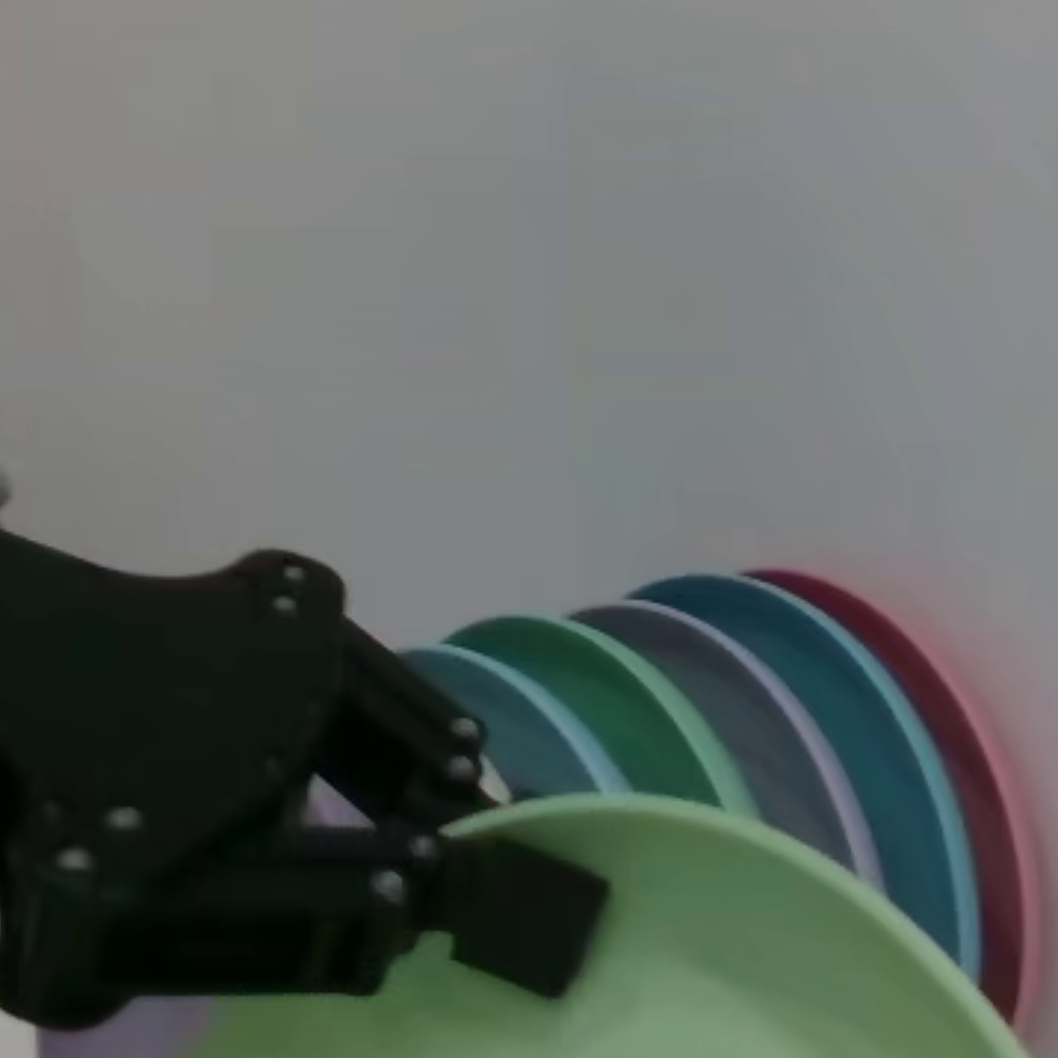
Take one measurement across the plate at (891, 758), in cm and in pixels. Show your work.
Actual size ≈ 12.5 cm
Opposite edges: (709, 576), (976, 885)
Size in the image = sqrt((976 - 709)^2 + (885 - 576)^2) = 408 px
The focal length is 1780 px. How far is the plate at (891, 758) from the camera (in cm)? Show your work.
Distance from the camera = focal length * actual size / size in the image = 1780 * 12.5 / 408 = 54.5 cm
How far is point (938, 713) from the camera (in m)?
0.557
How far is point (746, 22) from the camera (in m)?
0.595
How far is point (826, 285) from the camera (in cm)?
58.6
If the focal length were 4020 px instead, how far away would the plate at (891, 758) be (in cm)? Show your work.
Distance from the camera = focal length * actual size / size in the image = 4020 * 12.5 / 408 = 123.2 cm
